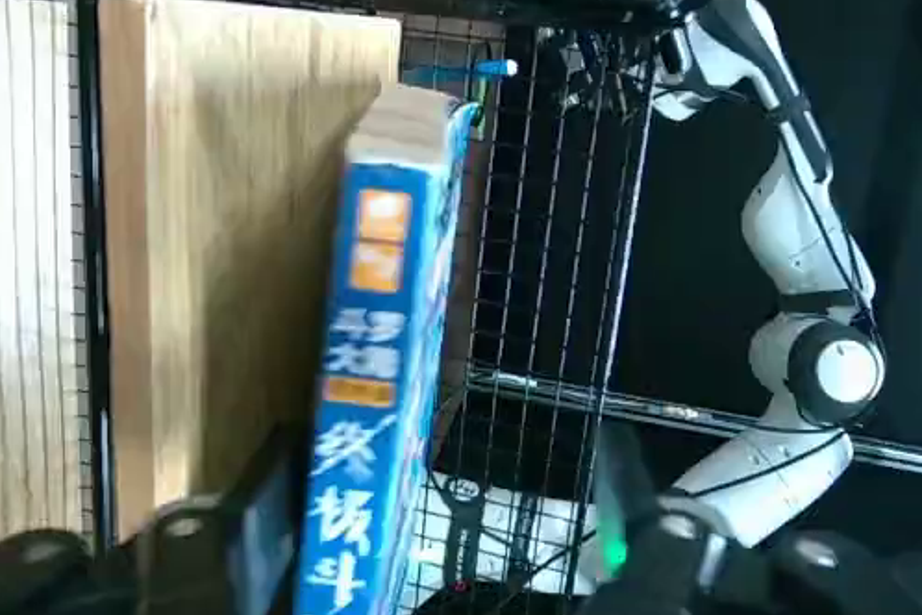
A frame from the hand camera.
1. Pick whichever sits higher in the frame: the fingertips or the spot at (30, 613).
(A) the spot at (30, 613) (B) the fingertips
(B) the fingertips
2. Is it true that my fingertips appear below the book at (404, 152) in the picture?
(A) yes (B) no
(A) yes
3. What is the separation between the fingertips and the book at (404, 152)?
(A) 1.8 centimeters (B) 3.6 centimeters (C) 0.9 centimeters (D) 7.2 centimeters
(D) 7.2 centimeters
